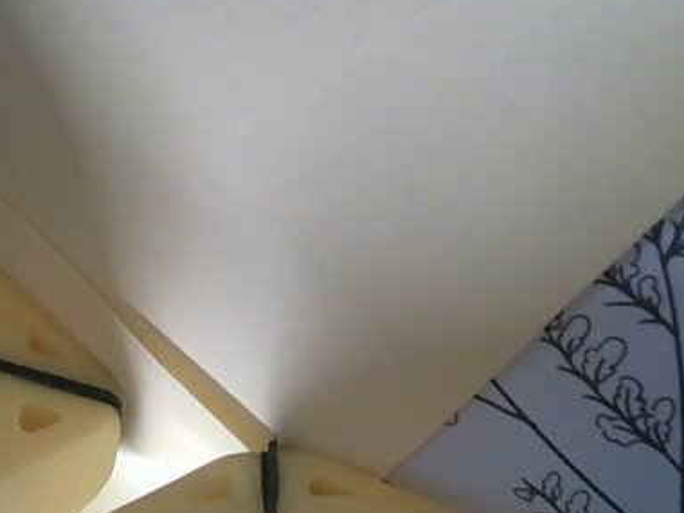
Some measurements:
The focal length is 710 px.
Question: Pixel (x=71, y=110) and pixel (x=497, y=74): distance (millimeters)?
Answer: 56 mm

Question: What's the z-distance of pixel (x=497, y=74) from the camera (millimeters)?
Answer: 66 mm

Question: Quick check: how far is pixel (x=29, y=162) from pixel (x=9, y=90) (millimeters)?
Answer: 11 mm

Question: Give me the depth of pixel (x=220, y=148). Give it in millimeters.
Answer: 82 mm

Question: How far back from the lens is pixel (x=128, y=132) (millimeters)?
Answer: 87 mm

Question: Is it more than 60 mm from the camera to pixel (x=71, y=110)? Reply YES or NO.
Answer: YES

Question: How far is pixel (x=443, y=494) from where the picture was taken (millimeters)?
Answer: 86 mm

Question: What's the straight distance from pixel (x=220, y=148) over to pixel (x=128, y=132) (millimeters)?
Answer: 14 mm

